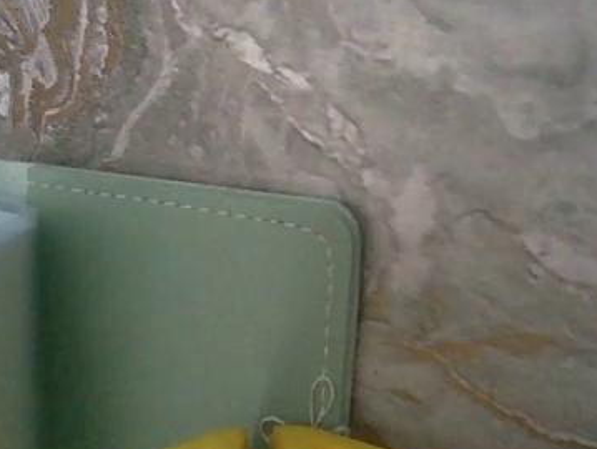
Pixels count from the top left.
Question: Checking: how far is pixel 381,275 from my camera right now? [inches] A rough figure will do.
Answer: 3

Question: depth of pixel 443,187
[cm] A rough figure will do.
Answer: 8

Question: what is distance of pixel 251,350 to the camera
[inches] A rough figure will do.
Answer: 4

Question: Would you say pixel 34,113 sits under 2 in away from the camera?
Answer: no

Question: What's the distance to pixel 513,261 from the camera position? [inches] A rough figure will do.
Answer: 3

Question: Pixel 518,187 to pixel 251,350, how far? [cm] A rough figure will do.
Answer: 4

